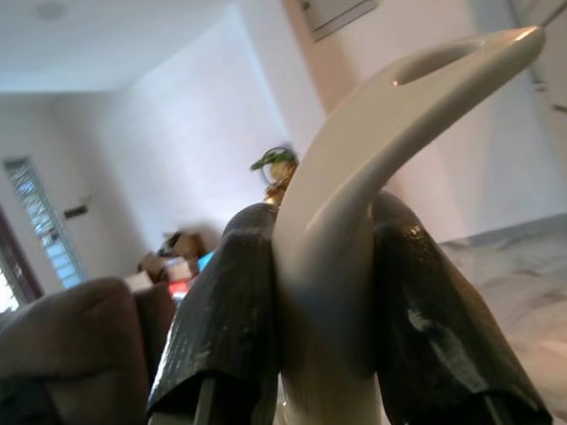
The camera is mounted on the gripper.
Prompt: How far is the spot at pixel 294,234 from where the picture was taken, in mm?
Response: The spot at pixel 294,234 sits 69 mm from the camera.

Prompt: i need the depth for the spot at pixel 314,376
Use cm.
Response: Along the camera's viewing axis, the spot at pixel 314,376 is 7.2 cm out.

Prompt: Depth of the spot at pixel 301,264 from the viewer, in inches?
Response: The camera is separated from the spot at pixel 301,264 by 2.6 in.

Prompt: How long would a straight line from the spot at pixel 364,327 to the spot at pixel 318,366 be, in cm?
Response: The 3D distance between the spot at pixel 364,327 and the spot at pixel 318,366 comes to 1.1 cm.

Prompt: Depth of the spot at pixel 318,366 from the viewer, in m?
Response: The range from the camera to the spot at pixel 318,366 is 0.071 m.

